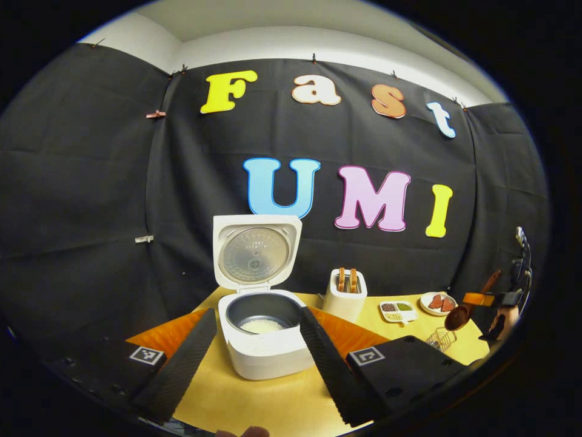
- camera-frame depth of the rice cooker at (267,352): 270 millimetres
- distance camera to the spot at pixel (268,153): 812 millimetres
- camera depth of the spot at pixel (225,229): 462 millimetres
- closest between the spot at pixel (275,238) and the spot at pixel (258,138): the spot at pixel (275,238)
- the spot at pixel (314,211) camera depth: 842 millimetres
